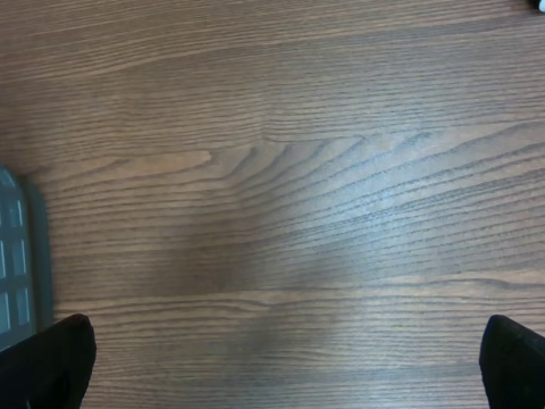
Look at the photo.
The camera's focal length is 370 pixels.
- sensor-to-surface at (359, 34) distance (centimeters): 31.8
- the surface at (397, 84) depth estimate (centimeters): 31.2
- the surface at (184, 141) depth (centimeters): 32.6
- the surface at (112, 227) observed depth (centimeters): 32.7
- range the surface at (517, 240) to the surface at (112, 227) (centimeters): 34.2
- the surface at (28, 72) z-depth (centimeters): 34.5
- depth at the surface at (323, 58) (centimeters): 32.0
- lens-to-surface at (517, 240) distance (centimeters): 29.5
